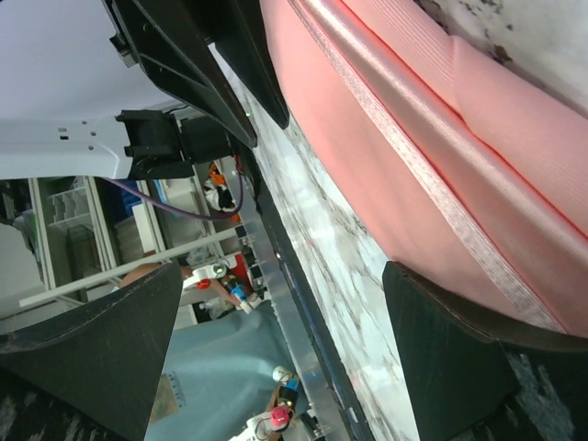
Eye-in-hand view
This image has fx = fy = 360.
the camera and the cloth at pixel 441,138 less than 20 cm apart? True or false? True.
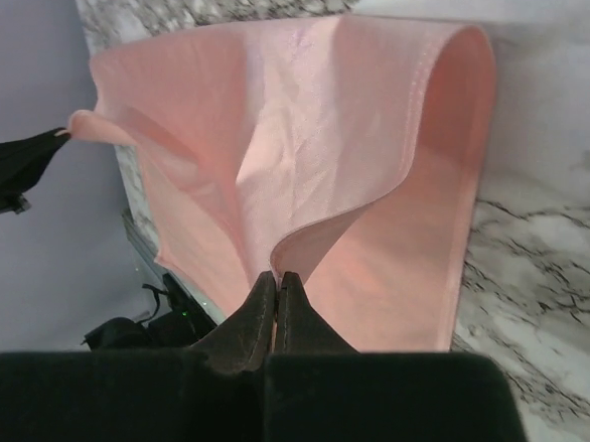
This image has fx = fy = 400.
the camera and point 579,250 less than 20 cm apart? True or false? True.
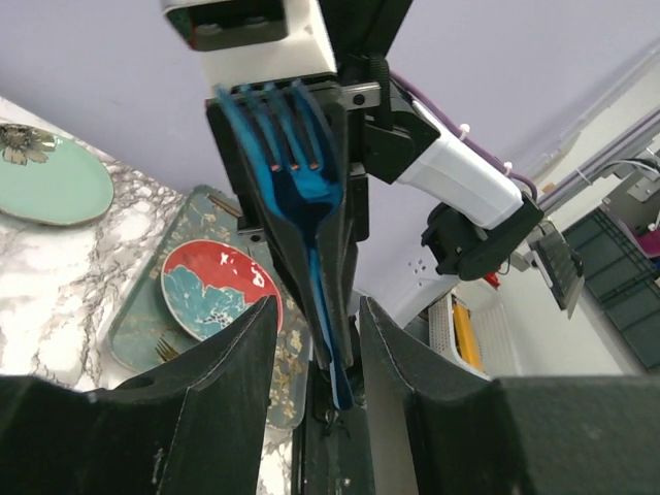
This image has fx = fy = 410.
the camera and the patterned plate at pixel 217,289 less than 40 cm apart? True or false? False.
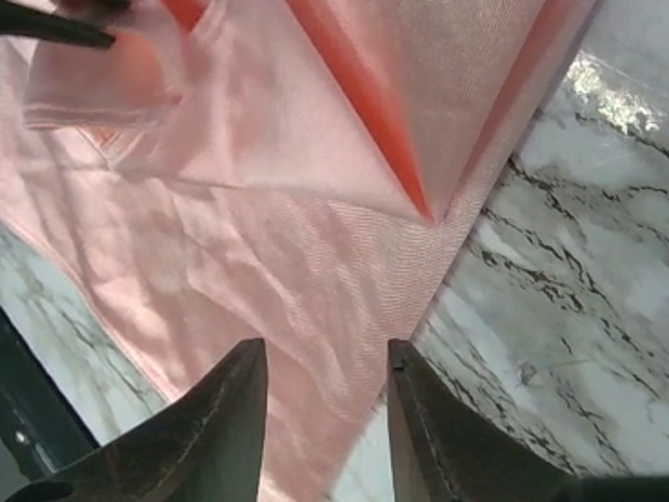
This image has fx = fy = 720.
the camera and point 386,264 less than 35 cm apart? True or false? True.
